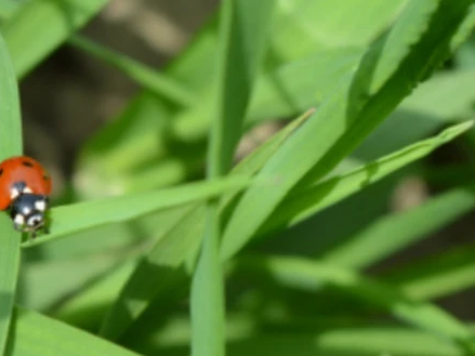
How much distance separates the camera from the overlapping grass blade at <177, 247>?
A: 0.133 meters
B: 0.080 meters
A
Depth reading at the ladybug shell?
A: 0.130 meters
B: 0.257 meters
A
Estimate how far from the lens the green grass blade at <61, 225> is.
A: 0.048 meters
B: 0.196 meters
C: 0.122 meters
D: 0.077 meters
C
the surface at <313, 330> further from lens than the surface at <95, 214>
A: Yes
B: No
A
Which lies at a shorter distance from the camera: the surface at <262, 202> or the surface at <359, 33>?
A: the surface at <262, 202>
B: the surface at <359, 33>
A
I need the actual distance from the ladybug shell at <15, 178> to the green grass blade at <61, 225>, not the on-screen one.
0.009 meters
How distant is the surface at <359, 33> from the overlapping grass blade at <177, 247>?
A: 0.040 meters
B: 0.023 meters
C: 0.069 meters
A
